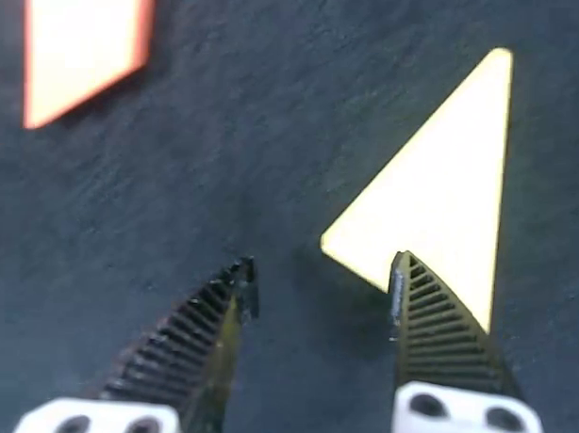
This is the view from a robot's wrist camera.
The z-distance from the camera to the spot at pixel column 149, row 182 is 13.0 centimeters.
The spot at pixel column 578, row 347 and the spot at pixel column 520, row 323 sit about 2.6 centimeters from each other.
The spot at pixel column 537, row 111 has a depth from the camera of 11.6 centimeters.
Between the spot at pixel column 520, row 323 and the spot at pixel column 223, row 285, the one that comes first in depth is the spot at pixel column 223, row 285.
Between the spot at pixel column 347, row 320 and the spot at pixel column 253, row 133, the one that lies farther from the camera is the spot at pixel column 347, row 320.
The real-world distance between the spot at pixel column 253, row 133 and the spot at pixel column 149, row 182 is approximately 3.6 centimeters.
